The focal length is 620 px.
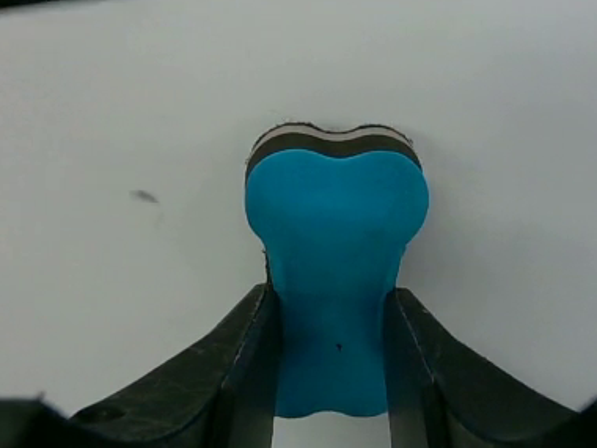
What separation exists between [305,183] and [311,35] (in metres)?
0.051

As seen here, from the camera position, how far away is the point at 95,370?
0.186 metres

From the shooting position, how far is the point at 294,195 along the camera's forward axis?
0.129 meters

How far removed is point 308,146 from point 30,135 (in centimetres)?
8.1

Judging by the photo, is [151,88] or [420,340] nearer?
[420,340]

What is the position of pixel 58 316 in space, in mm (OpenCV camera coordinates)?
(-68, 26, 180)

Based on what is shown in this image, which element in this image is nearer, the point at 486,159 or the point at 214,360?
the point at 214,360

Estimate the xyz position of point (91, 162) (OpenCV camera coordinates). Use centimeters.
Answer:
(-5.5, -1.6, 16.7)

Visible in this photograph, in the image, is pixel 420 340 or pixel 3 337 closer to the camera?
pixel 420 340

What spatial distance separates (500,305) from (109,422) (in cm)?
13.7

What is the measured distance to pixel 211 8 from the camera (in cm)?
15.7

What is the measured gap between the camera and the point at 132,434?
0.066 meters

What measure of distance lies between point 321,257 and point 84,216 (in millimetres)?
73

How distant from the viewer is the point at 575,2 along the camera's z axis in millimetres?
155

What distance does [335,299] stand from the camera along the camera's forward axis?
0.454 ft

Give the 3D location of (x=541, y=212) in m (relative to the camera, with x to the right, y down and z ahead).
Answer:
(0.069, -0.003, 0.173)

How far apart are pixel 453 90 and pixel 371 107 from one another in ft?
0.073

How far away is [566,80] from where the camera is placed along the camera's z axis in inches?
6.36

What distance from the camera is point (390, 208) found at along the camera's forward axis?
0.130m

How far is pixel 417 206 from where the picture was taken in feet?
0.427

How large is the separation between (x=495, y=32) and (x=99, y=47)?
103 millimetres
